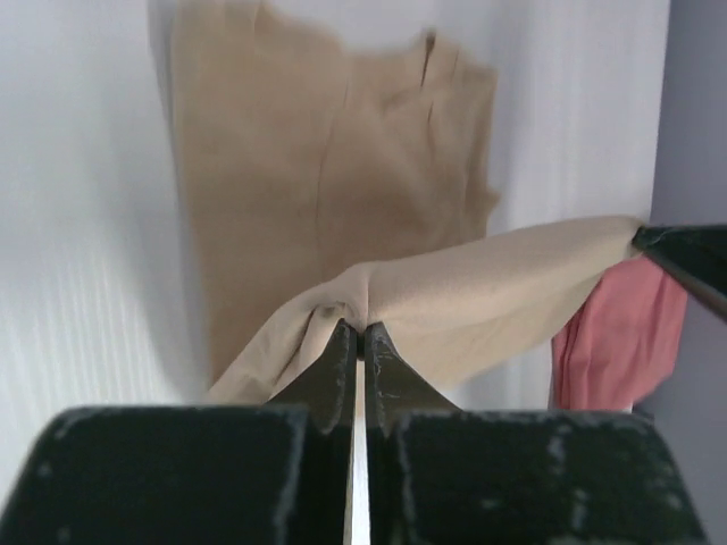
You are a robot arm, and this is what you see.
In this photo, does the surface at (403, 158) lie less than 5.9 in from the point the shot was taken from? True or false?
False.
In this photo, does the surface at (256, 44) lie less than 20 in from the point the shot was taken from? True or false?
True.
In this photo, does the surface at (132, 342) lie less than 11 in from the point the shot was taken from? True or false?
True.
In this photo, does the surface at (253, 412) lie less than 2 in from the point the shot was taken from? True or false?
True.
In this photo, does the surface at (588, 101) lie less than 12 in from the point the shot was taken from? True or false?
False.
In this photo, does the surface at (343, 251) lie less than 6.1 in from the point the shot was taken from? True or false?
False.
